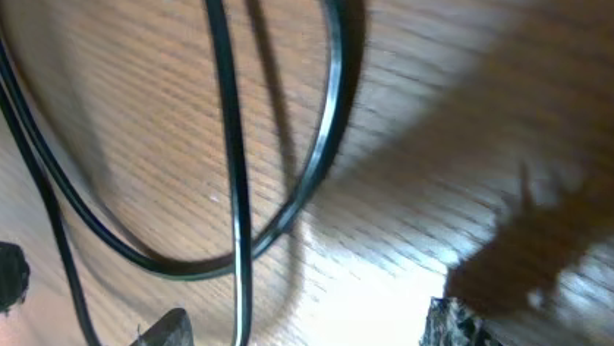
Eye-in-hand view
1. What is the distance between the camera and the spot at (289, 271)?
119 mm.
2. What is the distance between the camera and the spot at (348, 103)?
94 mm.
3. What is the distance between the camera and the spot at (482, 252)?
87 mm.
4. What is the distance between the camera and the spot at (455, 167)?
85 mm.
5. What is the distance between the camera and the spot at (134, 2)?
119 mm.
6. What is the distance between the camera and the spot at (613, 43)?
66 mm.
